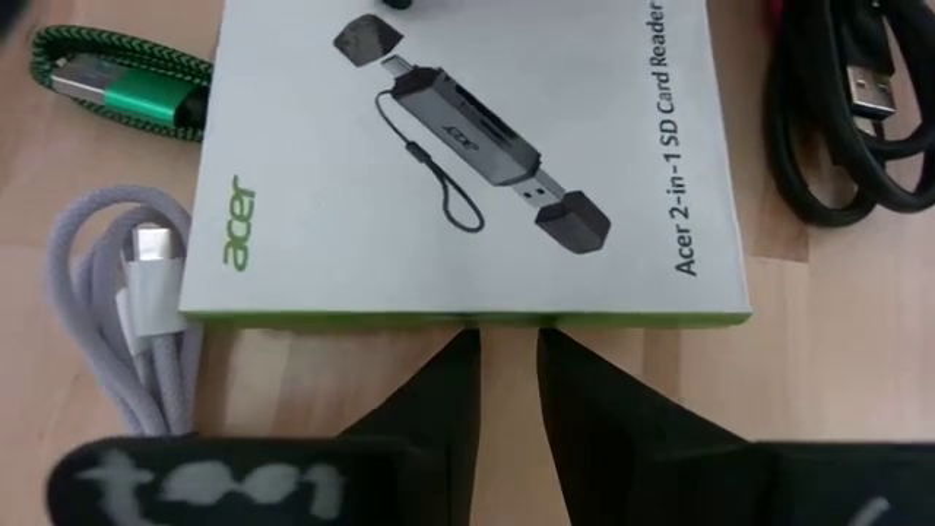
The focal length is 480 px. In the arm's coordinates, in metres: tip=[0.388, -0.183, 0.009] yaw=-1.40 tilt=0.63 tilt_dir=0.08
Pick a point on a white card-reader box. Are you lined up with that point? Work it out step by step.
White card-reader box: at (468, 161)
Spot straight below the gripper: (506, 355)
Error right in the image ≈ -0.012 m
Error up in the image ≈ 0.037 m
Image right, in the arm's axes = (cos(yaw), sin(yaw)) = (cos(-1.40), sin(-1.40)) = (0.170, -0.985)
Image up, in the arm's axes = (-sin(yaw), cos(yaw)) = (0.985, 0.170)
Move = error right · image right + error up · image up = -0.012 · (0.170, -0.985) + 0.037 · (0.985, 0.170) = (0.034, 0.018) m
Target = tip + move = (0.388, -0.183) + (0.034, 0.018) = (0.422, -0.165) m
Length of the move = √(0.034² + 0.018²) = 0.038 m
Lined up (within 0.02 m)? 0.038 ≥ 0.02, so no
